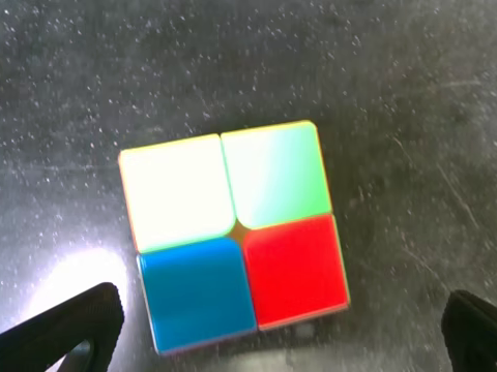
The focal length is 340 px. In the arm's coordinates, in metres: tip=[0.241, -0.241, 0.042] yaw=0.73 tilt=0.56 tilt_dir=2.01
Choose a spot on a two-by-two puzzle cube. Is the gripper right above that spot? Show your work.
Two-by-two puzzle cube: pixel (233, 233)
Spot straight below the gripper: (284, 293)
Offset right in the picture ≈ -0.015 m
Offset up in the picture ≈ 0.019 m
Picture right, in the arm's axes = (cos(yaw), sin(yaw)) = (cos(0.73), sin(0.73)) = (0.745, 0.667)
Picture up, in the arm's axes = (-sin(yaw), cos(yaw)) = (-0.667, 0.745)
Move = offset right · picture right + offset up · picture up = -0.015 · (0.745, 0.667) + 0.019 · (-0.667, 0.745) = (-0.024, 0.004) m
Target = tip + move = (0.241, -0.241) + (-0.024, 0.004) = (0.217, -0.237) m
Distance to move = √((-0.024)² + 0.004²) = 0.024 m
Lined up (within 0.02 m)? 0.024 ≥ 0.02, so no
